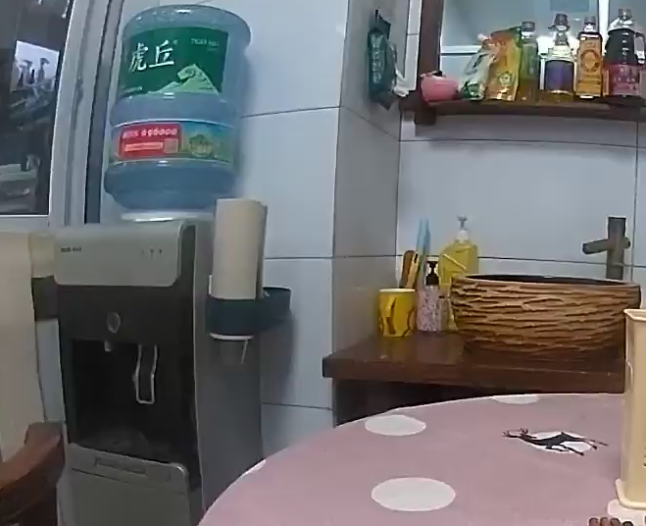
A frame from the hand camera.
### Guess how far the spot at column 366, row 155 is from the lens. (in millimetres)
1333 millimetres from the camera.

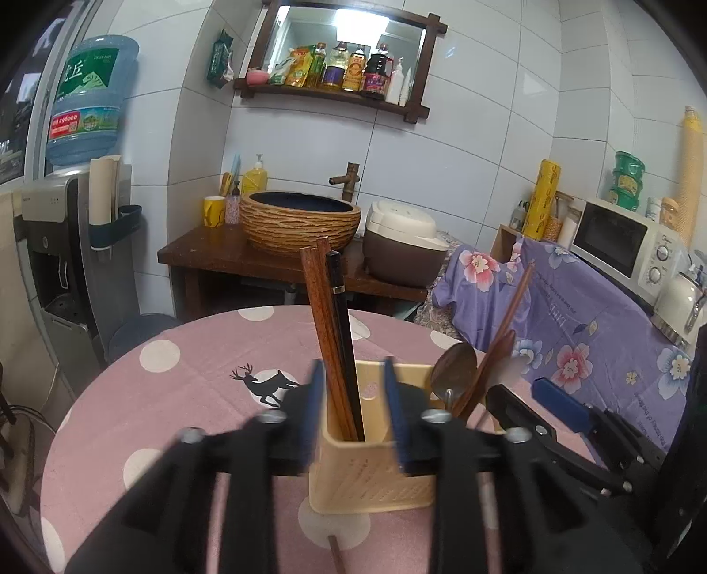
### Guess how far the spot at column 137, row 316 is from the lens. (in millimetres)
768 millimetres from the camera.

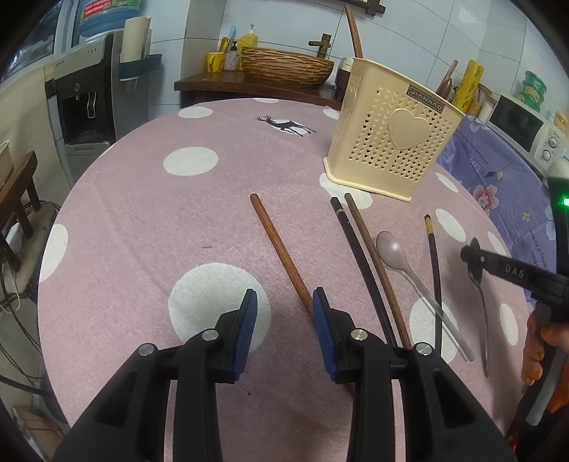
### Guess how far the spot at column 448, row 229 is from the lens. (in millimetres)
264 millimetres from the camera.

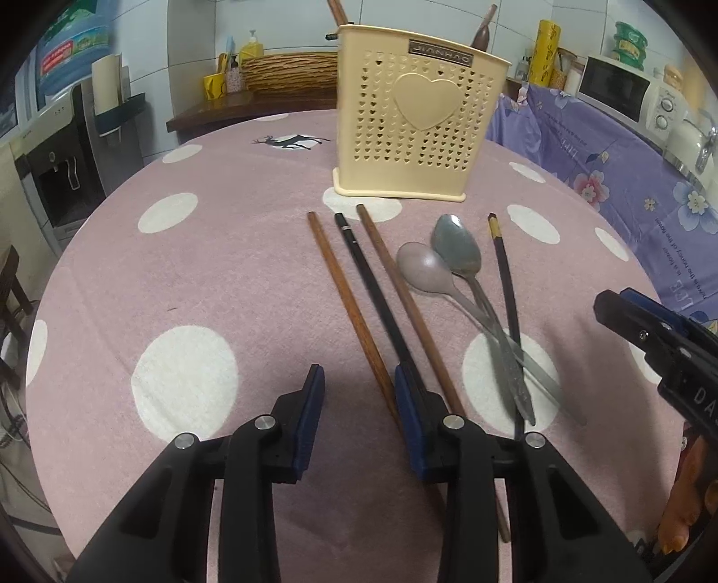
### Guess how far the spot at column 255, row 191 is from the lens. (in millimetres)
239 millimetres from the camera.

